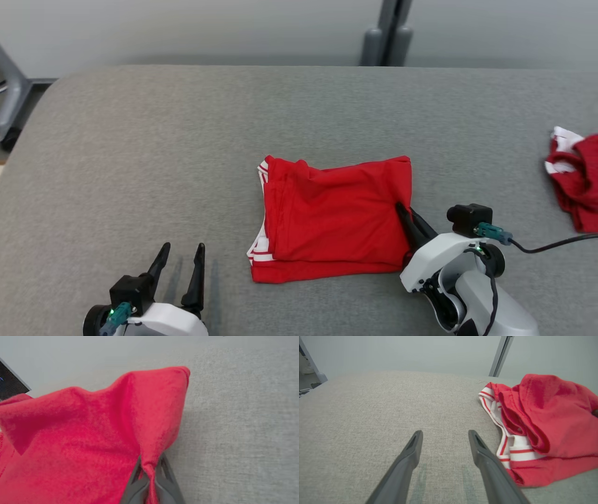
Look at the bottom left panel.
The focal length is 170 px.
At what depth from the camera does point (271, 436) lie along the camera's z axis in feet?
0.37

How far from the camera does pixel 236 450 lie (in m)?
0.12

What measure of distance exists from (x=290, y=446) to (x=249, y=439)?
0.02 metres

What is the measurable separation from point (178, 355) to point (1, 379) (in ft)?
4.79

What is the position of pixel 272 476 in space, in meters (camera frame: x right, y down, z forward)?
(0.072, 0.033, 0.097)

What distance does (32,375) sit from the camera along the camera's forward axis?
2.574ft

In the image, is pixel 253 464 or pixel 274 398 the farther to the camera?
pixel 274 398

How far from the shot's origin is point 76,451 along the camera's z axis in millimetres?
135

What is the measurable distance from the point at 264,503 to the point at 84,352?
26.96 inches

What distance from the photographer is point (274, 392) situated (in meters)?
0.14

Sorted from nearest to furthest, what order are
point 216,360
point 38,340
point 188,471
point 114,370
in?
point 188,471 → point 216,360 → point 114,370 → point 38,340

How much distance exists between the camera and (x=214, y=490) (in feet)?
0.34

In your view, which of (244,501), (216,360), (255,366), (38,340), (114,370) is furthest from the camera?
(38,340)

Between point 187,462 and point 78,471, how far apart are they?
0.271 feet

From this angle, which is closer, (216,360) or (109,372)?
(216,360)

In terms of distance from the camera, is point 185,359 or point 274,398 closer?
point 274,398

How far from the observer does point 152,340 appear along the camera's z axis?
1.763 feet

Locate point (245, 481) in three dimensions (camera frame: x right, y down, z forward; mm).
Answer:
(58, 37, 100)

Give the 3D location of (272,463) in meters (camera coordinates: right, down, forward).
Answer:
(0.075, 0.027, 0.102)

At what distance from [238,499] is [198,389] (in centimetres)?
11.4

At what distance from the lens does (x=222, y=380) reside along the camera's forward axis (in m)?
0.18

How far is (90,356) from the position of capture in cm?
63.4

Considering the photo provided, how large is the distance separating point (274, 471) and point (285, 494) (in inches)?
0.56
